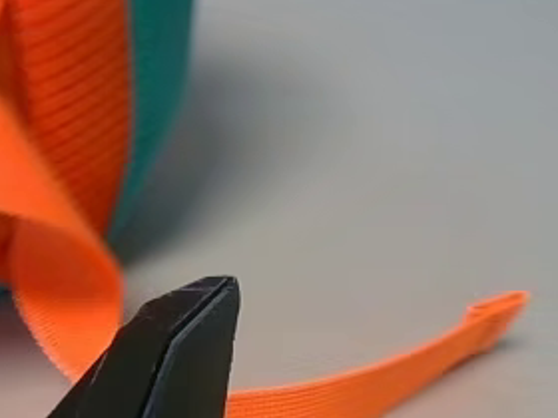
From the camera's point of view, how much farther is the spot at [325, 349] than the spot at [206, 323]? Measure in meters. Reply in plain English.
My estimate is 0.099 m.
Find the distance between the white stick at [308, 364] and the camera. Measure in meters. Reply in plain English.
This photo doesn't show any white stick.
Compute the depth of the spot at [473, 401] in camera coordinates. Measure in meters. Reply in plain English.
Maybe 0.194 m.
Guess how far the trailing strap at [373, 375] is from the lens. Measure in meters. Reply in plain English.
About 0.184 m.
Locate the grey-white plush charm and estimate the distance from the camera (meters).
I'd need a view that shows the grey-white plush charm, and this one doesn't.
